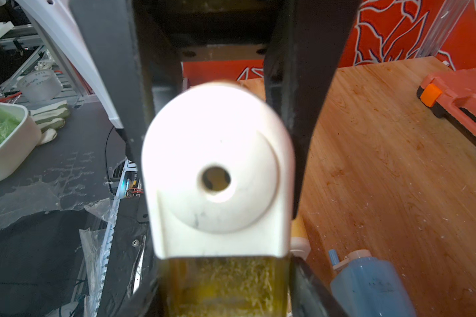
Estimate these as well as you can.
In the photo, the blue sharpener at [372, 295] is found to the right of the gripper.
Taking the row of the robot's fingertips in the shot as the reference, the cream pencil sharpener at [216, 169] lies above it.
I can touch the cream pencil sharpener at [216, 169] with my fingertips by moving 4 mm to the left, 54 mm up and 10 mm back.
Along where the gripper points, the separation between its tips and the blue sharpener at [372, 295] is 80 mm.
